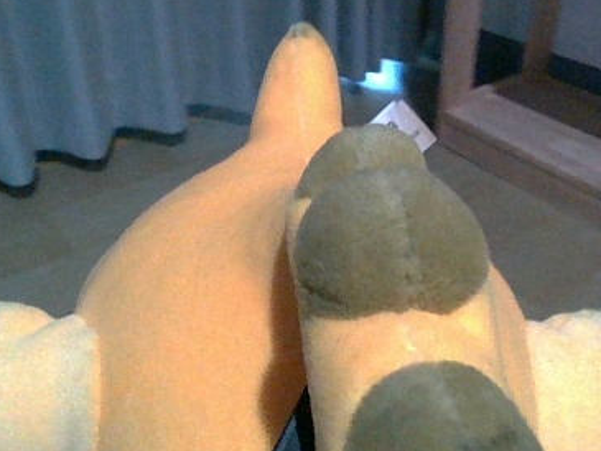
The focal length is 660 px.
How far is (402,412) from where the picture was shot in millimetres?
63

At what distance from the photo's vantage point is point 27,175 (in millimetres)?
1123

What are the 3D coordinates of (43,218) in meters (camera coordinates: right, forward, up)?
(-0.411, 1.063, 0.013)

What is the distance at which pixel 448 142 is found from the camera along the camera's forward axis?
3.911 feet

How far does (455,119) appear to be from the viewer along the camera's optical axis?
1.160 m

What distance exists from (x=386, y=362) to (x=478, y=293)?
18 mm

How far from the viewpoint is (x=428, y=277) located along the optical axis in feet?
0.241

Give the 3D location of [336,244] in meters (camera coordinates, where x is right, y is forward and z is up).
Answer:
(0.004, 0.074, -0.002)

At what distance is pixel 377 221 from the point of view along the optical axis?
7.4 centimetres

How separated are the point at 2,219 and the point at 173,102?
35.0 cm

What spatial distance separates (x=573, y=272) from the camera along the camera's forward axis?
907 millimetres

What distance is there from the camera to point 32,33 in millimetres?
1044

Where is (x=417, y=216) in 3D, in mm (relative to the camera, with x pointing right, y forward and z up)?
(14, 76, 1)

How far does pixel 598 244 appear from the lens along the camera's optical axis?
3.124 ft

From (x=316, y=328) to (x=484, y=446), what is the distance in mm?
23
